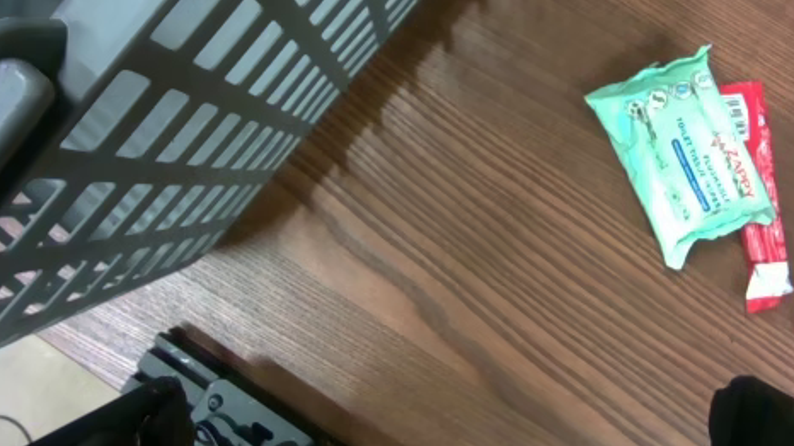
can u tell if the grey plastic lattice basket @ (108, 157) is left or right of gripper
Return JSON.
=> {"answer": "left"}
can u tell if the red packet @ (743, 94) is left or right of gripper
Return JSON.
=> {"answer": "right"}
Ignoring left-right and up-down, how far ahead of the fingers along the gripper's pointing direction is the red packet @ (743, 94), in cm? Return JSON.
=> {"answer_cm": 29.6}
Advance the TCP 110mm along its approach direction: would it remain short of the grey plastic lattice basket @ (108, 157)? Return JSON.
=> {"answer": false}
